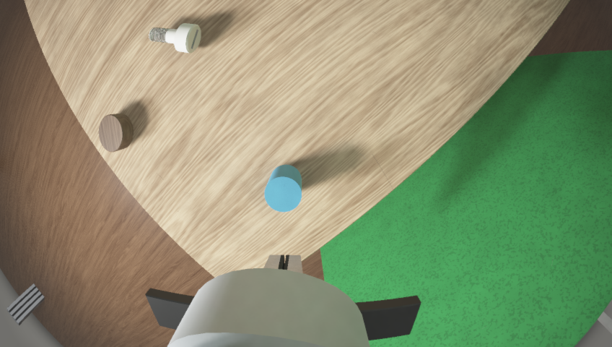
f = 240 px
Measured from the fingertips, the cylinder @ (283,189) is 8.2 centimetres away.
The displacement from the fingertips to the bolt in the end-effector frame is 10.7 centimetres left, 16.4 centimetres up and 8.8 centimetres forward.
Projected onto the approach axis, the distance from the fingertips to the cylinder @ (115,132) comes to 9.7 centimetres.
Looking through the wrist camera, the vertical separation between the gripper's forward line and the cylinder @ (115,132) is 7.7 centimetres up.
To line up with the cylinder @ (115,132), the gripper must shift left.
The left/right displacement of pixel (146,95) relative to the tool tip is 17.0 centimetres left.
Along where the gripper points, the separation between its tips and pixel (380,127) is 12.6 centimetres.
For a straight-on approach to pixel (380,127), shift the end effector 9.0 centimetres right and 7.2 centimetres up.
